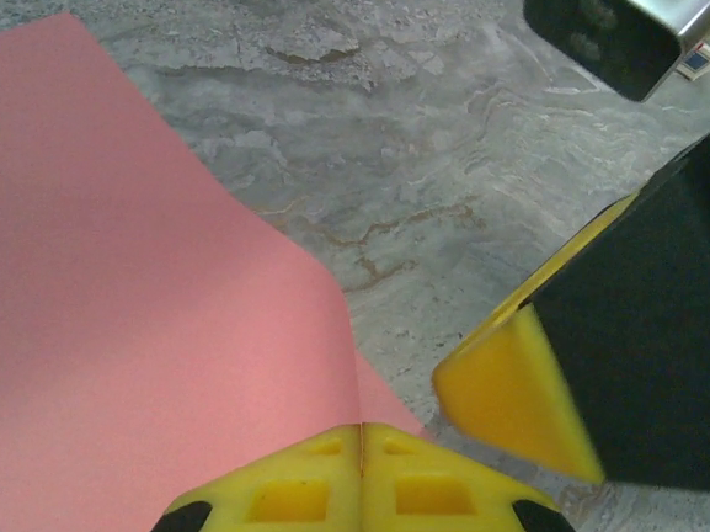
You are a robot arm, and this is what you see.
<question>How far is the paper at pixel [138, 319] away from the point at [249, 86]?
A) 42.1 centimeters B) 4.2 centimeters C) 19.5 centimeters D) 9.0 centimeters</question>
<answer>D) 9.0 centimeters</answer>
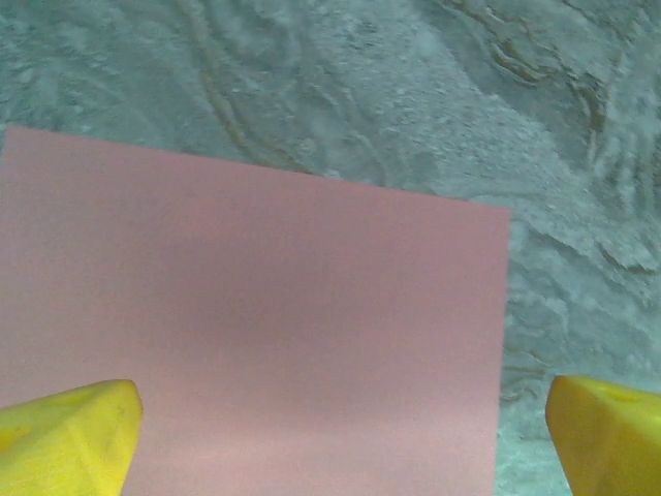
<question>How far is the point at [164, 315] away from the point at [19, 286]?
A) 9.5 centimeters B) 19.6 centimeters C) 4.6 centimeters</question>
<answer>C) 4.6 centimeters</answer>
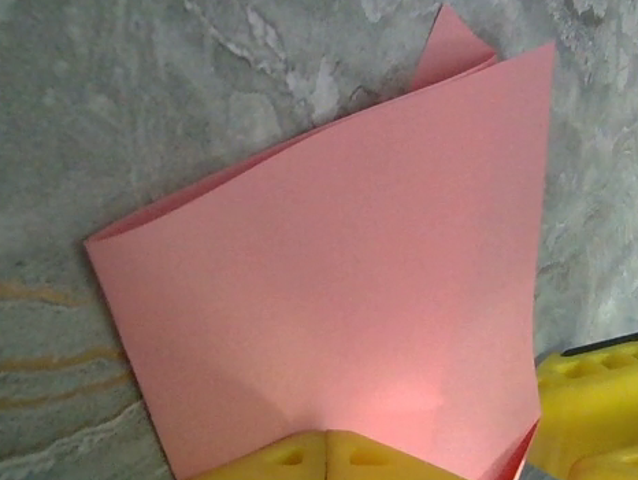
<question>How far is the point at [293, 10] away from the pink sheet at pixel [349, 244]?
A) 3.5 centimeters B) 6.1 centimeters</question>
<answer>A) 3.5 centimeters</answer>
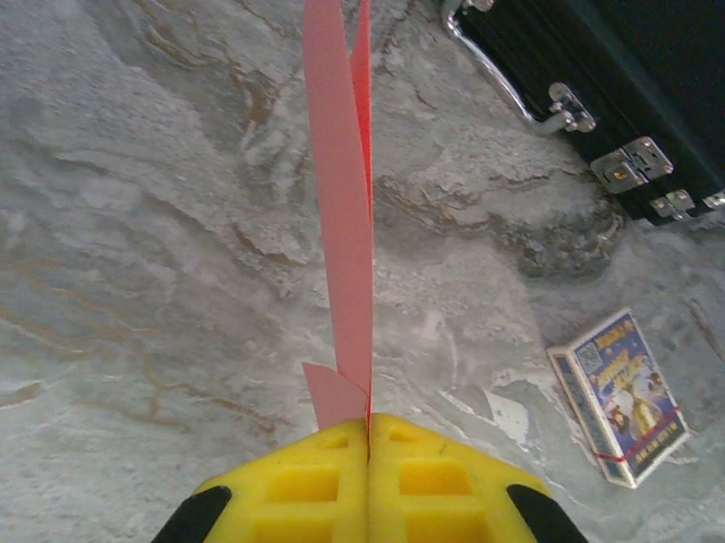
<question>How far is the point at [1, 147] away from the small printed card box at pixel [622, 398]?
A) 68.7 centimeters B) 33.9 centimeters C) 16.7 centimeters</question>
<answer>B) 33.9 centimeters</answer>
